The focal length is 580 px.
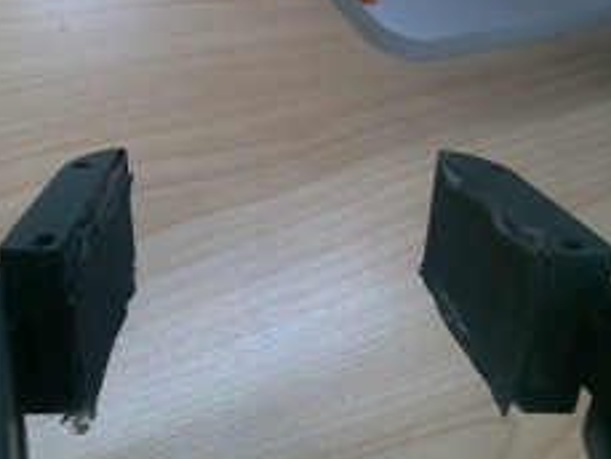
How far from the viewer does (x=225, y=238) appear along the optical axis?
0.193 meters

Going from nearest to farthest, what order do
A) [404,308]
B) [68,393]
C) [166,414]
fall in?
[68,393]
[166,414]
[404,308]

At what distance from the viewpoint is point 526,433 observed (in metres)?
0.181

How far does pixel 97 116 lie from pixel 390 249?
4.65 inches

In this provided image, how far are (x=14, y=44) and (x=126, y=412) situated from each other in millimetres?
156

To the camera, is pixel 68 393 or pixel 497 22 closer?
pixel 68 393

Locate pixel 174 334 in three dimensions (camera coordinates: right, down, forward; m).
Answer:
(-0.039, 0.031, 0.169)

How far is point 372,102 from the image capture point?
0.825 ft

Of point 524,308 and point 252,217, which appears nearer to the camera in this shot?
point 524,308

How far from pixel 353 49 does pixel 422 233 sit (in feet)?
0.337

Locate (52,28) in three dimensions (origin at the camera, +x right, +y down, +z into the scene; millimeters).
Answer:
(-106, -84, 229)

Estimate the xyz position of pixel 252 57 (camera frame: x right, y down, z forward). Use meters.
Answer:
(-0.024, -0.075, 0.249)

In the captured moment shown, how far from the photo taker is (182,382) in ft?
0.531

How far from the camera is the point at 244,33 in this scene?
25.7 cm

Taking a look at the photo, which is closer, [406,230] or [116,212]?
[116,212]

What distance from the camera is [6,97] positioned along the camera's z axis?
0.203 metres

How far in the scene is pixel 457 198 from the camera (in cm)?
10.1

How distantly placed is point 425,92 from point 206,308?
14.8cm

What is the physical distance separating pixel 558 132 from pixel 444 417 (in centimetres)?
15.5

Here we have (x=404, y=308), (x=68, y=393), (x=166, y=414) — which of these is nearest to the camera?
(x=68, y=393)

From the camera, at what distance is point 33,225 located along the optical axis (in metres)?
0.078

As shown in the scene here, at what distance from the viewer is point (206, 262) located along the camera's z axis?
0.185 m

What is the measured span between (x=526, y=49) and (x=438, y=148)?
10.2cm
